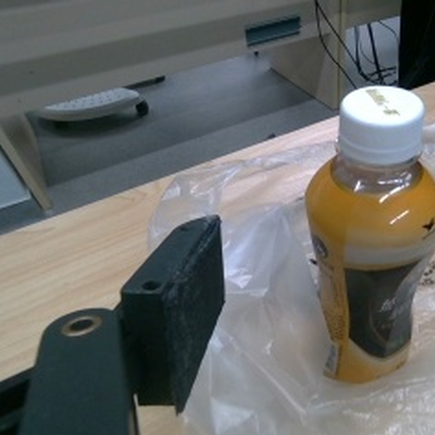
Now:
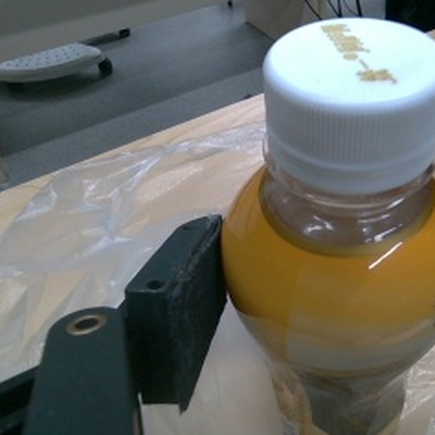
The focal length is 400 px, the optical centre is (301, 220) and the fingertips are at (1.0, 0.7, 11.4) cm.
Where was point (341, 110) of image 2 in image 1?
[375, 125]
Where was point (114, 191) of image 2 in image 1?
[211, 190]
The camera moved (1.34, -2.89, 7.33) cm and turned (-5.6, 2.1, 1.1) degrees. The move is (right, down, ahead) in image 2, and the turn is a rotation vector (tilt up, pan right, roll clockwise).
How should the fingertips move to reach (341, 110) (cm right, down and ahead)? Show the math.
Match in image 1: (375, 125)
Lens distortion: small
Corrected for the turn = (375, 125) rotated by (5.6, -2.1, -1.1) degrees = (360, 82)
Parallax in y = 82 - 110 = -28 px
Pixels from centre = 82 - 220 = -138 px
Depth = (focal length * move down - pixels from centre * move ahead) / parallax = (400 * (-2.89) - (-138) * 7.33) / (-28) = (-1156 - (-1011.54)) / (-28) = -144.46 / (-28) = 5.2 cm
Right of the camera = (x - centre x) * depth / focal length = (341 - 301) * 5.2 / 400 = 0.5 cm
Down from the camera = (y - centre y) * depth / focal length = (110 - 220) * 5.2 / 400 = -1.4 cm
From the fingertips = (right, down, depth) - fingertips = (0.5, -1.4, 5.2) - (1.0, 0.7, 11.4) = (-0.5, -2.1, -6.2) cm
Is that point where the fingertips would close? no
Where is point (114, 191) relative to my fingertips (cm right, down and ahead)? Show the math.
Match in image 1: (211, 190)
Lens distortion: small
Corrected for the turn = (211, 190) rotated by (5.6, -2.1, -1.1) degrees = (193, 152)
Parallax in x = 193 - 114 = 79 px
Pixels from centre = 193 - 301 = -108 px
Depth = (focal length * move right - pixels from centre * move ahead) / parallax = (400 * 1.34 - (-108) * 7.33) / 79 = (536 - (-791.64)) / 79 = 1327.64 / 79 = 16.8 cm
Right of the camera = (x - centre x) * depth / focal length = (114 - 301) * 16.8 / 400 = -7.9 cm
Down from the camera = (y - centre y) * depth / focal length = (191 - 220) * 16.8 / 400 = -1.2 cm
From the fingertips = (right, down, depth) - fingertips = (-7.9, -1.2, 16.8) - (1.0, 0.7, 11.4) = (-8.9, -1.9, 5.4) cm
Is that point where the fingertips would close? no
